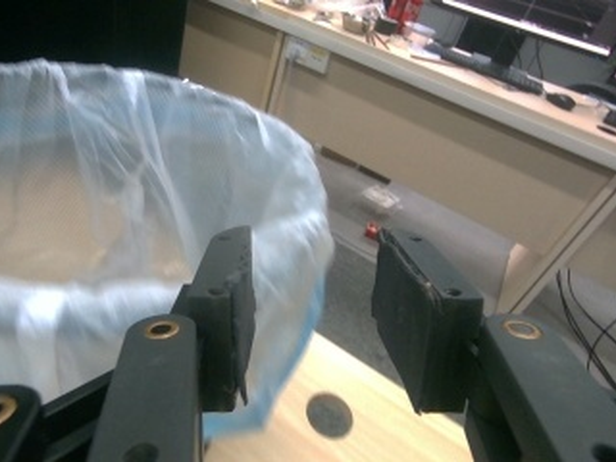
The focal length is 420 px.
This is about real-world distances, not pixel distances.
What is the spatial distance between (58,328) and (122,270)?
0.713 feet

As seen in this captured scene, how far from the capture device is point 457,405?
0.080 meters

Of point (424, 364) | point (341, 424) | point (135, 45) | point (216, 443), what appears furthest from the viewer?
point (135, 45)

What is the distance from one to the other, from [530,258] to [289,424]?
4.816 ft

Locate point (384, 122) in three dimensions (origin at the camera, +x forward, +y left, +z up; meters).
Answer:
(1.499, -0.265, 0.384)

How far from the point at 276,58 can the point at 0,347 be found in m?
1.576

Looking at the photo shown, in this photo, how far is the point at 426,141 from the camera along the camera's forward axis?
146.2cm

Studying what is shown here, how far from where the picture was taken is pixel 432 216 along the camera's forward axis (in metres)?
2.143

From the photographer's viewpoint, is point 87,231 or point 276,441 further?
point 276,441

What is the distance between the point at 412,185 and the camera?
1566 mm

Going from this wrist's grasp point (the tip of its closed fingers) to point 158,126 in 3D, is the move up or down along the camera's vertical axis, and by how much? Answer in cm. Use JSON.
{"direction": "up", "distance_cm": 8.6}

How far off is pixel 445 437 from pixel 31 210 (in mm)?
446

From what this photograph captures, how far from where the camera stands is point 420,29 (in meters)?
1.546

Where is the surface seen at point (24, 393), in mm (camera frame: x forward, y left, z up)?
(53, 38, -22)

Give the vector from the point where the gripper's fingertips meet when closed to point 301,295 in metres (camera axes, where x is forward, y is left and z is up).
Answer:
(0.080, 0.004, -0.023)

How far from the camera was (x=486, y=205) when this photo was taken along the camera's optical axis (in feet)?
4.830

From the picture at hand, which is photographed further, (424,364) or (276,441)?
(276,441)

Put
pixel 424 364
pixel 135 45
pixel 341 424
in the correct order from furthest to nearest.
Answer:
pixel 135 45 > pixel 341 424 > pixel 424 364

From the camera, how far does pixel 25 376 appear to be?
134 mm

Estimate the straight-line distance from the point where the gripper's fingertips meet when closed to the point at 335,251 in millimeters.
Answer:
1612

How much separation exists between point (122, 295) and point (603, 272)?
62.92 inches

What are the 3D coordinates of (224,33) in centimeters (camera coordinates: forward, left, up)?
(160.7, 32.8, 77.1)

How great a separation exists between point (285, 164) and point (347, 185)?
6.258 feet

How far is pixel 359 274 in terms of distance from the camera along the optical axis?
1.647m

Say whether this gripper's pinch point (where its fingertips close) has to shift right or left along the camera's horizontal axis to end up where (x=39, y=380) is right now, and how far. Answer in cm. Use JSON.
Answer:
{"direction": "left", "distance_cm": 9.1}

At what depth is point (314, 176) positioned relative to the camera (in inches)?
9.52
